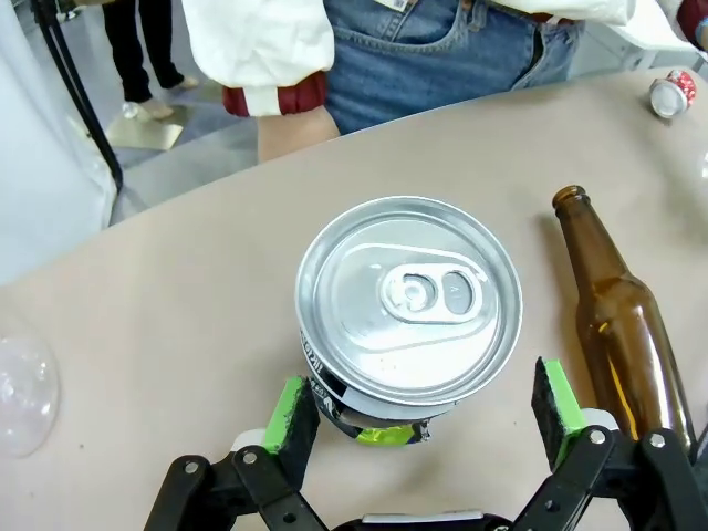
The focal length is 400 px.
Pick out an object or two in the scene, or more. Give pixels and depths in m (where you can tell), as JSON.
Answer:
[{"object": "dark can", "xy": [409, 315], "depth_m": 0.088}, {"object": "clear bottle", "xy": [22, 392]}]

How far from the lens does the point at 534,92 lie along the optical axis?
353mm

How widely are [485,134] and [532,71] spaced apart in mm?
121

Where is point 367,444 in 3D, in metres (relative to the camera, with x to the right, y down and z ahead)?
(0.007, 0.087, 0.190)

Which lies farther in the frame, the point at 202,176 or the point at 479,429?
the point at 202,176

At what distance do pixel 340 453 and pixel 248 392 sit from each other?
5.7 centimetres

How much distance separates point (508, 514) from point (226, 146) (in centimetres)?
155.0

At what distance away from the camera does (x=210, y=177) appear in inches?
54.79

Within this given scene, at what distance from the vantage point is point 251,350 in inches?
8.26

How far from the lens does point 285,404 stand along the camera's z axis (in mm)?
122

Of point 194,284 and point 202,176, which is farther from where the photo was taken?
point 202,176

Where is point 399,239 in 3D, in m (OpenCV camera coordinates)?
(0.011, -0.008, 0.097)

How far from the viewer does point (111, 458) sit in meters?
0.172

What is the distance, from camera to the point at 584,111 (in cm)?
35.1

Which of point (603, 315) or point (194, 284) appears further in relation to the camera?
point (194, 284)

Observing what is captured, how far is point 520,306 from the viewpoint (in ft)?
0.307

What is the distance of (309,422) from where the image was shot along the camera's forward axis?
0.129 m

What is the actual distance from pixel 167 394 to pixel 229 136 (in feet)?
4.900
